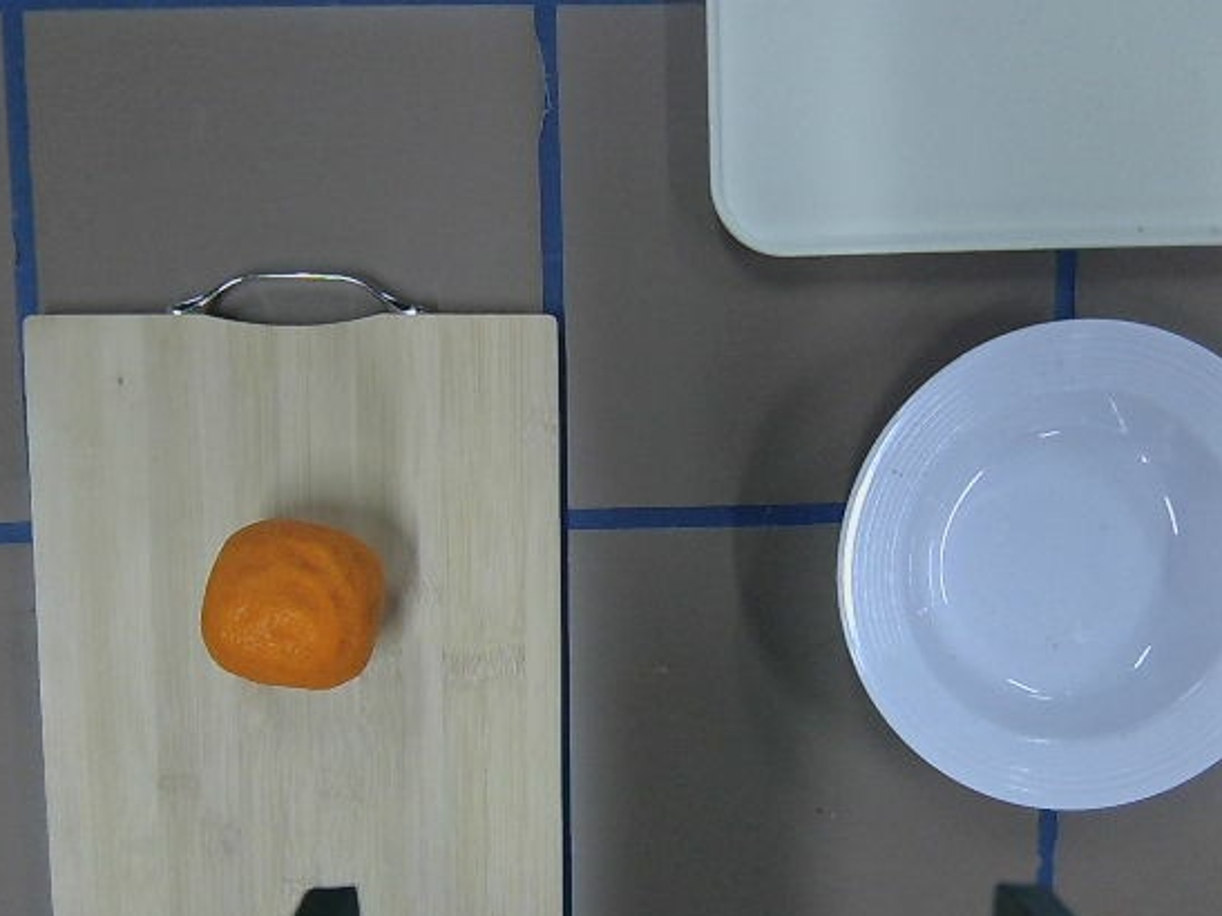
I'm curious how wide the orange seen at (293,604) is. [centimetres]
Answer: Somewhere near 7.4cm.
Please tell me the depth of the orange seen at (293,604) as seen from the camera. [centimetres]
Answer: About 42.6cm.
